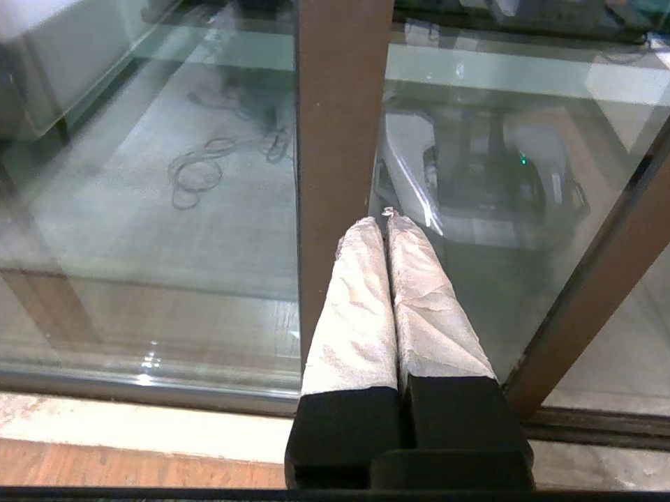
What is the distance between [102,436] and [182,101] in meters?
0.795

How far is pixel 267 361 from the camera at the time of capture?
38.54 inches

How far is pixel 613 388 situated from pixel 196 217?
3.192 feet

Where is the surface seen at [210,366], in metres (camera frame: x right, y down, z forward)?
(-0.276, 0.256, 1.003)

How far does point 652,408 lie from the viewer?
102.6 centimetres

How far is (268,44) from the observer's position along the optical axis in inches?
18.17

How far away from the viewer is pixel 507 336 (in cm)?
85.4

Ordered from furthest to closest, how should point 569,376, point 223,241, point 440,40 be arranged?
point 569,376
point 223,241
point 440,40

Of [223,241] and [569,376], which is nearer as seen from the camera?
[223,241]

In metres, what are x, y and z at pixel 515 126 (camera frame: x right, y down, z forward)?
(0.207, -0.143, 0.519)

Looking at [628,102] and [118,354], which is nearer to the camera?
[628,102]

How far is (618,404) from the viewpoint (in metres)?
1.029

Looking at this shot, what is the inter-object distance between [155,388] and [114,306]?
0.259 metres

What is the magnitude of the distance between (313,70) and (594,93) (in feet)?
0.997

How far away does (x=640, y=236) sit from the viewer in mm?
602

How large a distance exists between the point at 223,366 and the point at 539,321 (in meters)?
0.653

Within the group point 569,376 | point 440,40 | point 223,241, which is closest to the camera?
point 440,40

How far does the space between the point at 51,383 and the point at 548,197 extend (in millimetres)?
1073

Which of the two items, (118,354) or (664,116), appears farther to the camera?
(118,354)

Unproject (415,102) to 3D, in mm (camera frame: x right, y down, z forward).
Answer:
(89, -164, 501)

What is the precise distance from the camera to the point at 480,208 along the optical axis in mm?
621

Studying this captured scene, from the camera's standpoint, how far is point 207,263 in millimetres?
738

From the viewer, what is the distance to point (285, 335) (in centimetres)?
89.1
